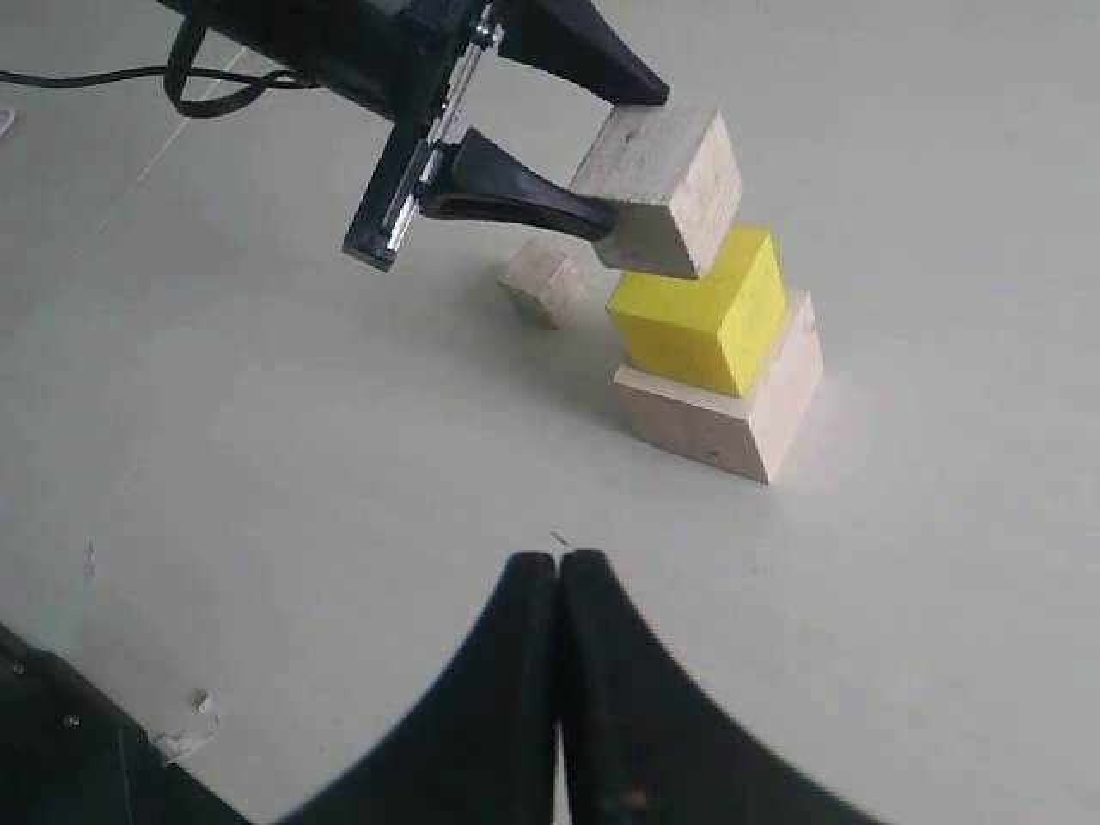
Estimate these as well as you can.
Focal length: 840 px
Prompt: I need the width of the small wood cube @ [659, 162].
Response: 7.3 cm

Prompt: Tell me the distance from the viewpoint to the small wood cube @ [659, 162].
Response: 32.8 cm

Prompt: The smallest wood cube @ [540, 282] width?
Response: 5.4 cm

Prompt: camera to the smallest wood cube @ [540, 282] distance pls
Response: 57.1 cm

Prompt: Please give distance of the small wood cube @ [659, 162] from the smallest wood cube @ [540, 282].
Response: 24.8 cm

